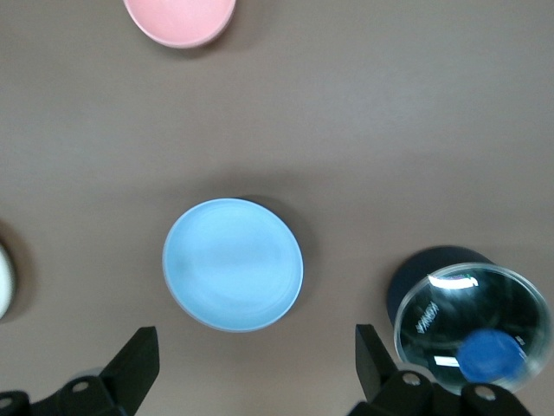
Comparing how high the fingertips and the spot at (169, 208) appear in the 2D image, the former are lower.
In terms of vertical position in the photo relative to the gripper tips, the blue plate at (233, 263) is further up.
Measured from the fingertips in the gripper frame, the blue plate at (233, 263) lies 2.1 in to the left, 2.3 in down and 12.7 in forward.
